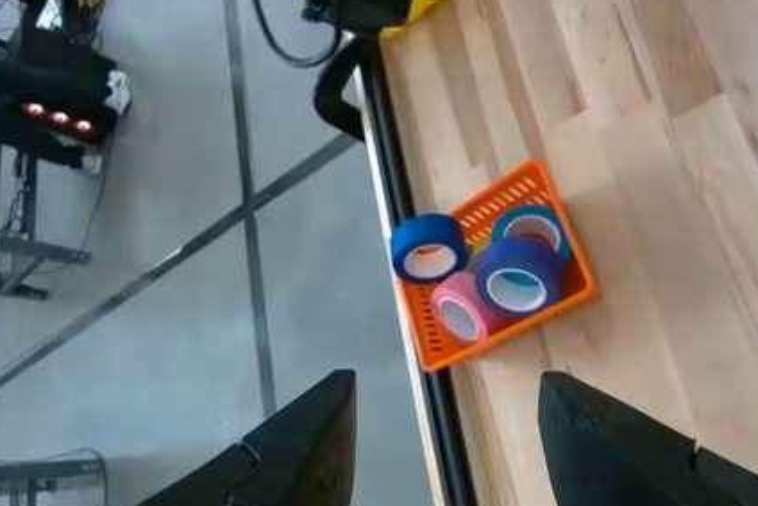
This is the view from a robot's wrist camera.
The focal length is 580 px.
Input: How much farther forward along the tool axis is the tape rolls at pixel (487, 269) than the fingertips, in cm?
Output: Something like 29.8 cm.
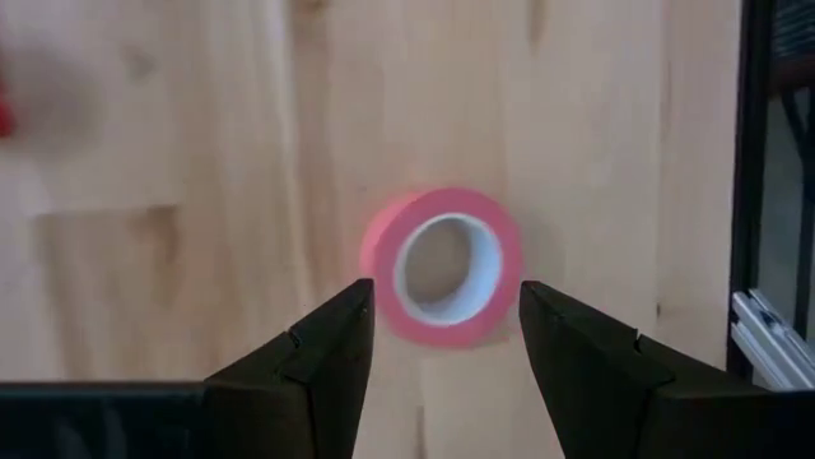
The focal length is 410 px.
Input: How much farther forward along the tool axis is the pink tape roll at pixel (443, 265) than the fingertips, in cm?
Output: Something like 6.9 cm.
